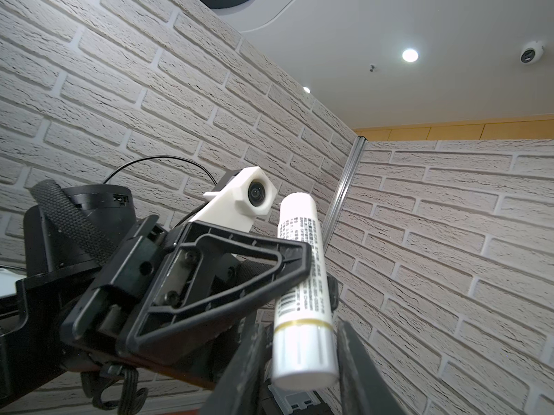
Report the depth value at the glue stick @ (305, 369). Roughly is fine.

80 mm

